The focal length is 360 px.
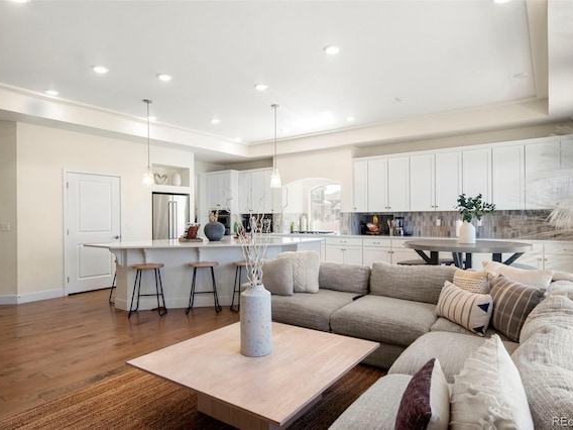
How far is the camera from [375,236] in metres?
6.36

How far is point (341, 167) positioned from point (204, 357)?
5.43 meters

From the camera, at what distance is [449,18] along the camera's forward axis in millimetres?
2977

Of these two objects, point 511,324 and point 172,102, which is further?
point 172,102

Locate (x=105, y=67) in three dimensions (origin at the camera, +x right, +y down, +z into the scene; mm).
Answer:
(-1998, -1633, 3987)

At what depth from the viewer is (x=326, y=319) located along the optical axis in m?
3.11

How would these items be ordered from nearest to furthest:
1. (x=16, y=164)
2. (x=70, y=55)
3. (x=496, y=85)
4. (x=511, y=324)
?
(x=511, y=324) < (x=70, y=55) < (x=496, y=85) < (x=16, y=164)

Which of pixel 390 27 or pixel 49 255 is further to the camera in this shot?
pixel 49 255

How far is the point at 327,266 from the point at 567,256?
10.8 ft

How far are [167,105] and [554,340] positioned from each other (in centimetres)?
529

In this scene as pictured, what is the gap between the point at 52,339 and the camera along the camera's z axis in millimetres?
3733

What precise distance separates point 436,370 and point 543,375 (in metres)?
0.30

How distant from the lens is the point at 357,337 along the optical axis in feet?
9.54

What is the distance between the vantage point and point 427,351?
2127 mm

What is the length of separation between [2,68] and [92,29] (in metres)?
1.63

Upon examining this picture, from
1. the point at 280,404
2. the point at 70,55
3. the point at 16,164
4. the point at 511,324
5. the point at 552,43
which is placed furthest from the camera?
the point at 16,164

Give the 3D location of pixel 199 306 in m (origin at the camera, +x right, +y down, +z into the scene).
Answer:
(-1.22, 1.28, 5.03)

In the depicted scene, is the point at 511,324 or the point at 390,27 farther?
the point at 390,27

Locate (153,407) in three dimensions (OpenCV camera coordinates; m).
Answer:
(-0.87, 1.26, 2.37)

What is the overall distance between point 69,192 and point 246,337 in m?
5.03

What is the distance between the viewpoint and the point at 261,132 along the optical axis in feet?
22.8

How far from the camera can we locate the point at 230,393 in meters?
1.75

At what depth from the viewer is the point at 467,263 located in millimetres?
4730
